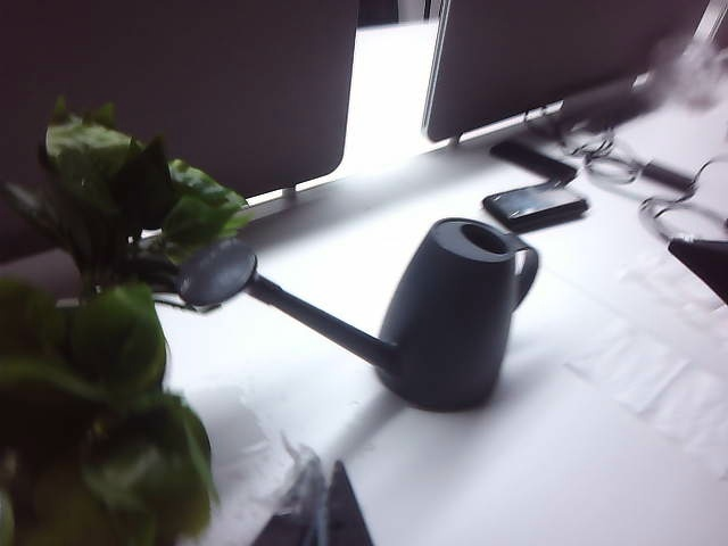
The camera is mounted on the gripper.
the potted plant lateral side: left
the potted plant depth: 0.243 m
